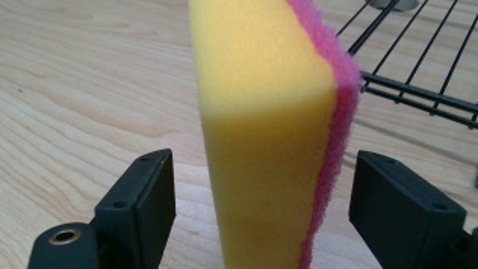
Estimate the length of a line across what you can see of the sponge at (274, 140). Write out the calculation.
Real size ≈ 2.8 cm
Edge pixels: (205, 147), (347, 133)
Size in the image = √((347 - 205)² + (147 - 133)²) = 143 px
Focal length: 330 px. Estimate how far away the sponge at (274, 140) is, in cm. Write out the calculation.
Distance from the camera = focal length · real size / size in the image = 330 · 2.8 / 143 = 6.5 cm
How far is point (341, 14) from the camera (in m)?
0.30
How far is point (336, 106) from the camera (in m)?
0.06
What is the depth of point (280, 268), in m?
0.11
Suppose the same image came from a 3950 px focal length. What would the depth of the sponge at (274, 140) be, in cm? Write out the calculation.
Distance from the camera = focal length · real size / size in the image = 3950 · 2.8 / 143 = 77.3 cm
